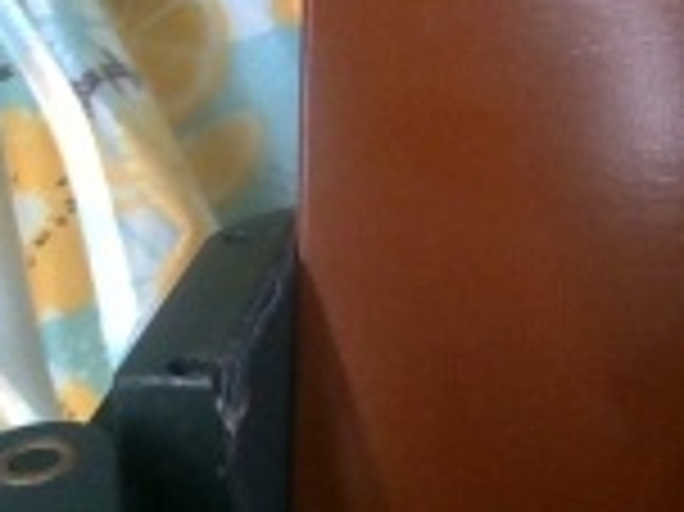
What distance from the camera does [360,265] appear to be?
0.088 m

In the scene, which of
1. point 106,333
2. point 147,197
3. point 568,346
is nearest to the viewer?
point 568,346

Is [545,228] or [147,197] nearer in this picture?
[545,228]

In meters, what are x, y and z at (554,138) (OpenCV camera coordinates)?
(0.020, -0.011, 0.089)

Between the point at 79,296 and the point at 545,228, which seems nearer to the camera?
the point at 545,228

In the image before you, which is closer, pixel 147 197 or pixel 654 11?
pixel 654 11

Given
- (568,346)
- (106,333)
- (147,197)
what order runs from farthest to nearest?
1. (106,333)
2. (147,197)
3. (568,346)

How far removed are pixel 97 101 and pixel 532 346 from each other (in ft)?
0.320

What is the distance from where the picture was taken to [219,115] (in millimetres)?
240

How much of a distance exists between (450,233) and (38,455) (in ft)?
0.126

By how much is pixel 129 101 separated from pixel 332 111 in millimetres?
81

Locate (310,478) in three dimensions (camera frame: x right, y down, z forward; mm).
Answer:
(-2, 19, 84)

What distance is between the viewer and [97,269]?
20.7 centimetres

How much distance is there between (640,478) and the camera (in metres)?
0.081

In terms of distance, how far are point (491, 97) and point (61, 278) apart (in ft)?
0.463

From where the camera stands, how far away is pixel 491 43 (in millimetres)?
91

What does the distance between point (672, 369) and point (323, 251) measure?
0.032 metres

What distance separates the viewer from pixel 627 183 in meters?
0.087

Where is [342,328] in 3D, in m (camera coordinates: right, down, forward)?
(0.000, 0.006, 0.087)

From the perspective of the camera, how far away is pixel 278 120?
239 mm

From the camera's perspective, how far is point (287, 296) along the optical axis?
0.281 feet

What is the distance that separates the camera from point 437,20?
0.092m

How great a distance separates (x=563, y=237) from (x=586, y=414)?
1.6 centimetres
